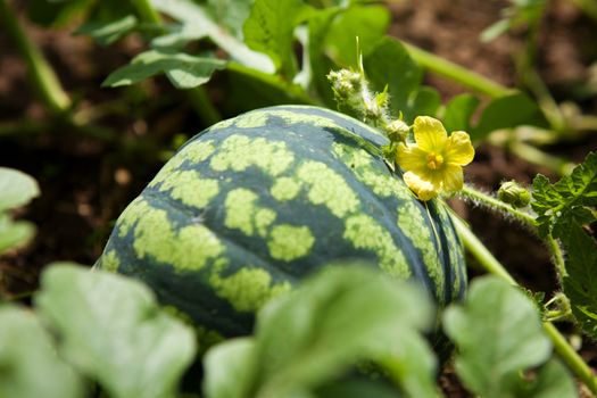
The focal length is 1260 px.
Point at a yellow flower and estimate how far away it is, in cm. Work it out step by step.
Location: (434, 158)
Endpoints: (422, 199), (442, 125)
Apparent size = √((442 - 422)² + (199 - 125)²) = 77 px
Physical size ≈ 3.3 cm
Distance from the camera = focal length × physical size / apparent size = 1260 × 3.3 / 77 = 54.0 cm
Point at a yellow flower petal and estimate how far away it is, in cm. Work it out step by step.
Location: (430, 134)
Endpoints: (417, 116), (441, 151)
Apparent size = √((441 - 417)² + (151 - 116)²) = 42 px
Physical size ≈ 1.8 cm
Distance from the camera = focal length × physical size / apparent size = 1260 × 1.8 / 42 = 54.0 cm
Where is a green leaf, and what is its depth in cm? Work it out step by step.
Location: (167, 65)
Endpoints: (104, 81), (224, 66)
Apparent size = √((224 - 104)² + (81 - 66)²) = 121 px
Physical size ≈ 5.7 cm
Distance from the camera = focal length × physical size / apparent size = 1260 × 5.7 / 121 = 59.4 cm
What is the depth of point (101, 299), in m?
0.401
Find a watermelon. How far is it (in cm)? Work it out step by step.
Location: (278, 218)
Endpoints: (110, 235), (441, 205)
Apparent size = √((441 - 110)² + (235 - 205)²) = 332 px
Physical size ≈ 13.2 cm
Distance from the camera = focal length × physical size / apparent size = 1260 × 13.2 / 332 = 50.1 cm
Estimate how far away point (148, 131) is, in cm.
79.8
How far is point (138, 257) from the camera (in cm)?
49.9
